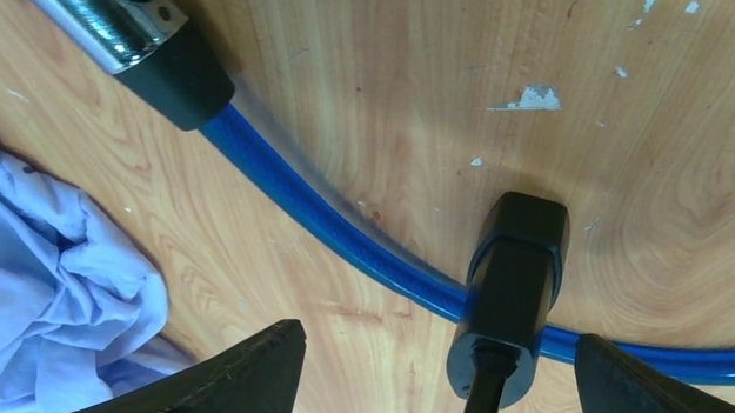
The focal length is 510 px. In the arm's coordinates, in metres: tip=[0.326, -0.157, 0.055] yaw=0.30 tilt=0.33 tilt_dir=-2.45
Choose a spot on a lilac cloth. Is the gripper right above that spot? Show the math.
Lilac cloth: pixel (48, 290)
Spot straight below the gripper: (478, 228)
Error right in the image ≈ -0.222 m
Error up in the image ≈ -0.099 m
Image right, in the arm's axes = (cos(yaw), sin(yaw)) = (cos(0.30), sin(0.30)) = (0.955, 0.296)
Image up, in the arm's axes = (-sin(yaw), cos(yaw)) = (-0.296, 0.955)
Move = error right × image right + error up × image up = -0.222 × (0.955, 0.296) + (-0.099) × (-0.296, 0.955) = (-0.183, -0.160) m
Target = tip + move = (0.326, -0.157) + (-0.183, -0.160) = (0.143, -0.317) m
Distance to move = √((-0.183)² + (-0.160)²) = 0.243 m
Lined up (within 0.02 m)? 0.243 ≥ 0.02, so no
